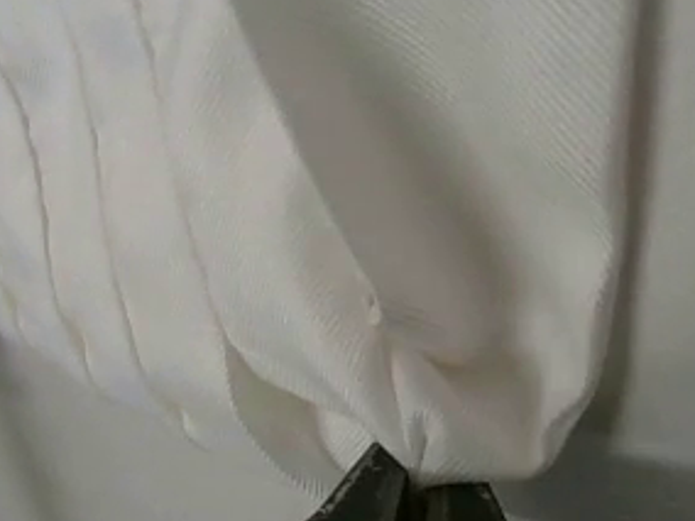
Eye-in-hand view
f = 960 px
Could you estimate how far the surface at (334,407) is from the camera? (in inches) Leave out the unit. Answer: 5.9
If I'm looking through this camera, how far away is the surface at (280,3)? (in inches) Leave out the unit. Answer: 5.4
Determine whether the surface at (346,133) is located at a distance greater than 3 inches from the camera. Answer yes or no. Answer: yes
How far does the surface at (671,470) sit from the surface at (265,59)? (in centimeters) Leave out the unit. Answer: 8.1
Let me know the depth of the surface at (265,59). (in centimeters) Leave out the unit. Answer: 14.3
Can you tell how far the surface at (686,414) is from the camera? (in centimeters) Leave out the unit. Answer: 11.4
